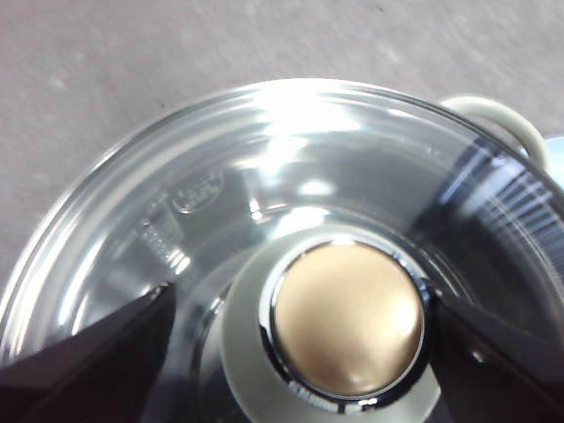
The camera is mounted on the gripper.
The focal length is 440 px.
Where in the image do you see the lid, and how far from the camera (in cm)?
(268, 155), 21.8 cm

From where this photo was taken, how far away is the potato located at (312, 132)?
I can't tell, because I don't see any potato.

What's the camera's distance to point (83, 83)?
38.1 cm.

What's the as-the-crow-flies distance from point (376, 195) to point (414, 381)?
roughly 12.5 cm

